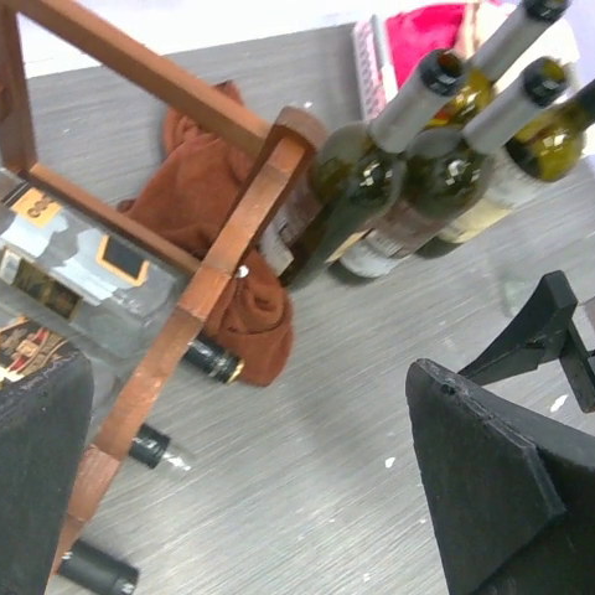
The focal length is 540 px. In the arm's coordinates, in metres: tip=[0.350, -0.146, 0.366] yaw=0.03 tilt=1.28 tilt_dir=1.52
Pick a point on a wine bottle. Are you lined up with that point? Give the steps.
Wine bottle: pixel (346, 192)
Going straight down, the gripper lands at: (147, 468)
Error right in the image ≈ 0.116 m
Error up in the image ≈ 0.183 m
Image right, in the arm's axes = (cos(yaw), sin(yaw)) = (cos(0.03), sin(0.03)) = (1.000, 0.030)
Image up, in the arm's axes = (-sin(yaw), cos(yaw)) = (-0.030, 1.000)
Move = error right * image right + error up * image up = 0.116 * (1.000, 0.030) + 0.183 * (-0.030, 1.000) = (0.111, 0.186) m
Target = tip + move = (0.350, -0.146) + (0.111, 0.186) = (0.461, 0.040) m
Distance to move = sqrt(0.111^2 + 0.186^2) = 0.217 m
Lined up (within 0.02 m)? 0.217 >= 0.02, so no
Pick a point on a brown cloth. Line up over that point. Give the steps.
Brown cloth: pixel (185, 203)
Going straight down, the gripper lands at: (147, 468)
Error right in the image ≈ 0.016 m
Error up in the image ≈ 0.246 m
Image right, in the arm's axes = (cos(yaw), sin(yaw)) = (cos(0.03), sin(0.03)) = (1.000, 0.030)
Image up, in the arm's axes = (-sin(yaw), cos(yaw)) = (-0.030, 1.000)
Move = error right * image right + error up * image up = 0.016 * (1.000, 0.030) + 0.246 * (-0.030, 1.000) = (0.009, 0.246) m
Target = tip + move = (0.350, -0.146) + (0.009, 0.246) = (0.359, 0.100) m
Distance to move = sqrt(0.009^2 + 0.246^2) = 0.246 m
Lined up already (within 0.02 m)? 0.246 >= 0.02, so no
